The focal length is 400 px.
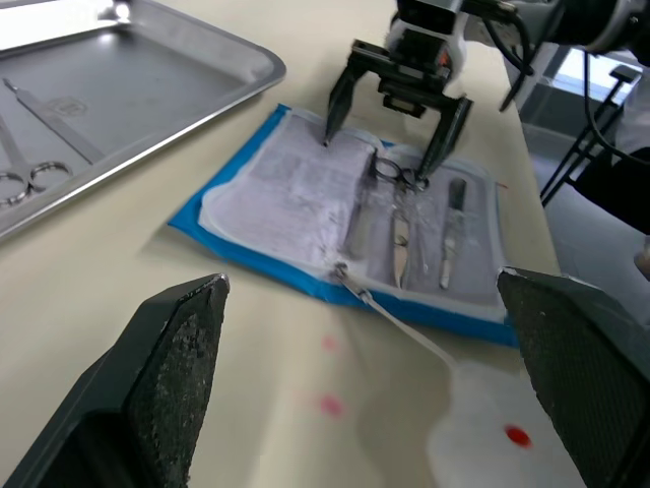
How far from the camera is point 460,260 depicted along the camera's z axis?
235mm

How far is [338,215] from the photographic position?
0.25 m

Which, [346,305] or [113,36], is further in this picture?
[113,36]

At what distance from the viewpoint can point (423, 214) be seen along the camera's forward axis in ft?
0.85

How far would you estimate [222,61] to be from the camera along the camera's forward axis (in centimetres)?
37.2

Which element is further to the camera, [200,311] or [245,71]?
[245,71]

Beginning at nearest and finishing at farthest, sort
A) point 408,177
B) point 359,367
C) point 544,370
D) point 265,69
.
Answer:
point 544,370, point 359,367, point 408,177, point 265,69

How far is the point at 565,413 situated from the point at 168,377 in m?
0.07

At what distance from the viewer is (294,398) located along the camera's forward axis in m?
0.17

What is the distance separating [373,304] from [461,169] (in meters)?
0.16

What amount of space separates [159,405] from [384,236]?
0.618ft

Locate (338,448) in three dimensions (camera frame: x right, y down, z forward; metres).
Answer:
(0.005, 0.081, 0.158)

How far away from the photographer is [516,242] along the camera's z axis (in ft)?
0.87

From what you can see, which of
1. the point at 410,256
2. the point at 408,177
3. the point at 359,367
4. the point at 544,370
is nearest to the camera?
the point at 544,370

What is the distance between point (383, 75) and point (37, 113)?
0.827 feet

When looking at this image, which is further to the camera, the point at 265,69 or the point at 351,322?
the point at 265,69

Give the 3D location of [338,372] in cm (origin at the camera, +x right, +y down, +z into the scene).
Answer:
(0.5, 5.8, 18.0)

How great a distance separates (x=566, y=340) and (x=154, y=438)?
72mm

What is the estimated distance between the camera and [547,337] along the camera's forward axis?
0.08 meters

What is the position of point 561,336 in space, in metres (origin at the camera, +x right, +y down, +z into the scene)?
(0.044, 0.017, 0.075)

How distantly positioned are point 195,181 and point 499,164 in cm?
24.3

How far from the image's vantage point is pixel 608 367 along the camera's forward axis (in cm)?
6.2

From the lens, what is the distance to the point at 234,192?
0.796 ft
